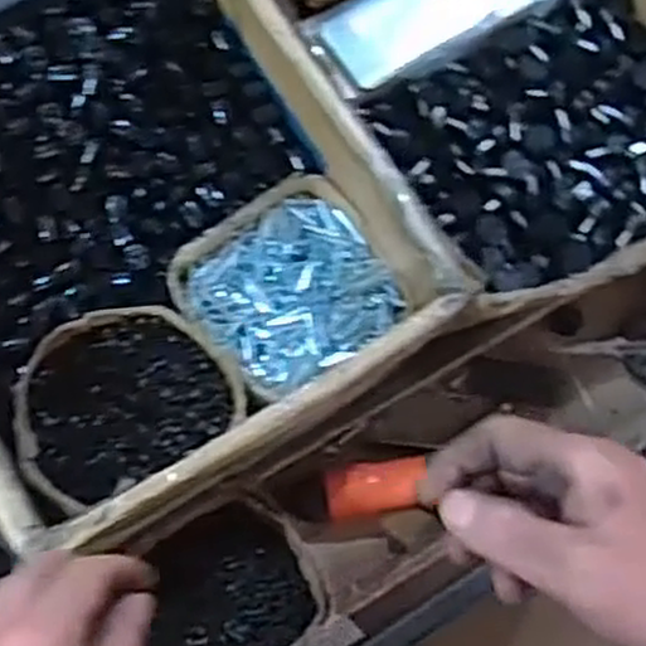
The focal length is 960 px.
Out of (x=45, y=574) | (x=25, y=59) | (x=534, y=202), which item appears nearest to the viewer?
(x=45, y=574)

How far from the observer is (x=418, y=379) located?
2.825 feet

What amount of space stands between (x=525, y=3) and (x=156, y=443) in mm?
492

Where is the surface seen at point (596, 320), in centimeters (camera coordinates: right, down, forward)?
(24.3, -0.4, 90.9)

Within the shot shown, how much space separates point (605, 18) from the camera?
879 mm

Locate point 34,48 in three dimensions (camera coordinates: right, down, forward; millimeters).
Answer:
(-237, -225, 758)

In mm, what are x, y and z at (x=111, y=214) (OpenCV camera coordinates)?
(-172, -87, 762)

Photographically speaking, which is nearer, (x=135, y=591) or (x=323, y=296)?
(x=135, y=591)

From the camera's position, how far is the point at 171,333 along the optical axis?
73.8 cm

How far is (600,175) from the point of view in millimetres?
838

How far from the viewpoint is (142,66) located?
76.7cm

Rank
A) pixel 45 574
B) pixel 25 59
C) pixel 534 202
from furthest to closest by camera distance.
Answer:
pixel 534 202 > pixel 25 59 > pixel 45 574

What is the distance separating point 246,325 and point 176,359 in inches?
2.47

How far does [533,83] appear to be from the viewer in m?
0.861

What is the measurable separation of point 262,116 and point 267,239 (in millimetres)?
101

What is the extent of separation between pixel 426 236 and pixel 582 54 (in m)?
0.314

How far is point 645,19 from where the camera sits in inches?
35.05

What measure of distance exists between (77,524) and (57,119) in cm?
34.3

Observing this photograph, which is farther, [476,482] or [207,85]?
[207,85]

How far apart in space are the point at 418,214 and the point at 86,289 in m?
0.289

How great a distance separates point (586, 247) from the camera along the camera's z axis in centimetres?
83.0

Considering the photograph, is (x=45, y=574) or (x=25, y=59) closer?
(x=45, y=574)

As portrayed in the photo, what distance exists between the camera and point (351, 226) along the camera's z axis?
78.1 centimetres
